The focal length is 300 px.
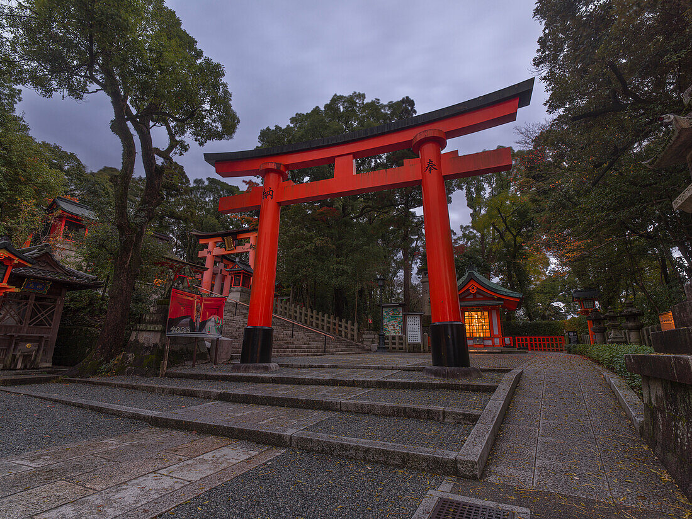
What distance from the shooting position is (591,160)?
7.91 m

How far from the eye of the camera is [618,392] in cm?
367

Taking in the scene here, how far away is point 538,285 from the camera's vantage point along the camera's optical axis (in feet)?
74.2

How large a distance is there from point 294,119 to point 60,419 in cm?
1744

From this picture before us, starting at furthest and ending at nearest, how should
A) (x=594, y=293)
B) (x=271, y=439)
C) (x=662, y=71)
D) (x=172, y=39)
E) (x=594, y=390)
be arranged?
(x=594, y=293) > (x=172, y=39) > (x=662, y=71) > (x=594, y=390) > (x=271, y=439)

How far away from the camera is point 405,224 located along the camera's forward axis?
16.3 metres

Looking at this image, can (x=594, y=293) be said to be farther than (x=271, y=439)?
Yes

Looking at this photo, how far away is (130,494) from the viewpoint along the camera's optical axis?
72.9 inches

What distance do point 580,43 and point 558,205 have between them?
4.72 meters

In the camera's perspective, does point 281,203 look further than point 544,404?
Yes

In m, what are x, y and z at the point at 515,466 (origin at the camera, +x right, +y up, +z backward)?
(1.24, -1.52, -2.19)

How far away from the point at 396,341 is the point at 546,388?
10.7 m

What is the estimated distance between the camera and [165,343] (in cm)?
655

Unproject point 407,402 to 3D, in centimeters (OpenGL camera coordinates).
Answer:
(75, -175, -365)

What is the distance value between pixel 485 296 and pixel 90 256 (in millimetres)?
15583

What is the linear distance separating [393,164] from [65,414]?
52.3 ft

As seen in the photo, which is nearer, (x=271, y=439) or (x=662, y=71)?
(x=271, y=439)

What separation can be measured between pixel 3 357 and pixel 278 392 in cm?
805

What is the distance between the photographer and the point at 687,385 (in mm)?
1794

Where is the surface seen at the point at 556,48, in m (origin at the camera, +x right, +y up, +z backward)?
(5.06, 5.09, -7.20)

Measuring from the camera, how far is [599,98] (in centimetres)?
647

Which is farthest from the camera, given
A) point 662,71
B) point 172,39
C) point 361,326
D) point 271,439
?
point 361,326

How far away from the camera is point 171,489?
1.91 metres
